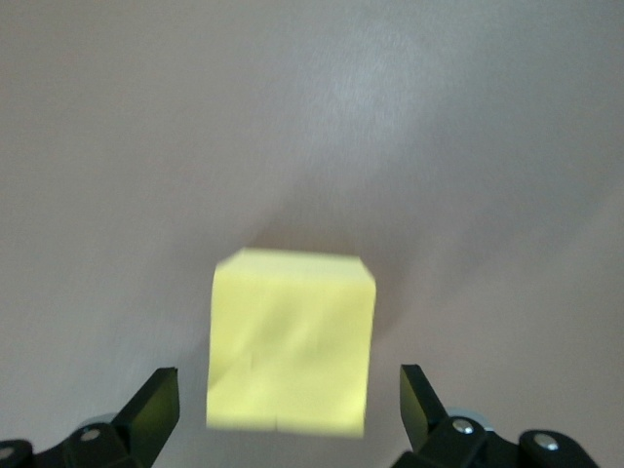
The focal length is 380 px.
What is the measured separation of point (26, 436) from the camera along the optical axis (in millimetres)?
211

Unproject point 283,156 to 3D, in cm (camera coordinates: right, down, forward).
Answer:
(-1.6, -4.2, 19.9)

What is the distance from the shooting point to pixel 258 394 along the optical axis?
14.6 cm

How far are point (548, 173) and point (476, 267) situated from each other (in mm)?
63

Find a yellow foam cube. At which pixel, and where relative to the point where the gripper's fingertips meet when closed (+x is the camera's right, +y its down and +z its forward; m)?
(291, 340), offset (0.002, -0.020, -0.020)

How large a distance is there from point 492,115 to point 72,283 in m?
0.24

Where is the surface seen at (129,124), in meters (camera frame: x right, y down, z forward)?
(-0.098, -0.059, 0.198)

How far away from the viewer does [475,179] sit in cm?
20.0

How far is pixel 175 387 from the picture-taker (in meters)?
0.15

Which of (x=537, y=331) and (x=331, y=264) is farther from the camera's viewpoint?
(x=537, y=331)

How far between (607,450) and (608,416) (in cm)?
2.0

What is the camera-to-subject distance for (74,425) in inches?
8.29

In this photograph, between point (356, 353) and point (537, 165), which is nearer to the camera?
point (356, 353)

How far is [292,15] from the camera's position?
194mm

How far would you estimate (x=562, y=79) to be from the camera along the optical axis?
0.20 metres

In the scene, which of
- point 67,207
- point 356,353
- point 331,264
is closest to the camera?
point 356,353

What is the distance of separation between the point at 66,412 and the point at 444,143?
25.5 centimetres

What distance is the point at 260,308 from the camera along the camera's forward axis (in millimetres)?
143
